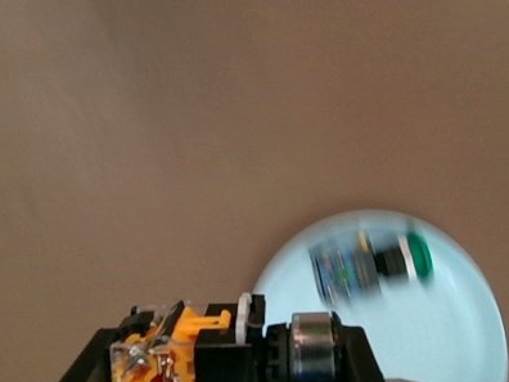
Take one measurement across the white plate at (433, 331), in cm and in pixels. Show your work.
Real size ≈ 16.9 cm
Edge pixels: (288, 244), (507, 352)
Apparent size = √((507 − 288)² + (352 − 244)²) = 244 px
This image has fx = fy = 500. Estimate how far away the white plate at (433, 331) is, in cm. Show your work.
Distance from the camera = focal length × real size ÷ apparent size = 500 × 16.9 ÷ 244 = 34.6 cm
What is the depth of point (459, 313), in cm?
35.6
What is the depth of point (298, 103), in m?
0.377
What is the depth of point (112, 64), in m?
0.372
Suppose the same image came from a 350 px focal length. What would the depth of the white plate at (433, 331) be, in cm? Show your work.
Distance from the camera = focal length × real size ÷ apparent size = 350 × 16.9 ÷ 244 = 24.2 cm
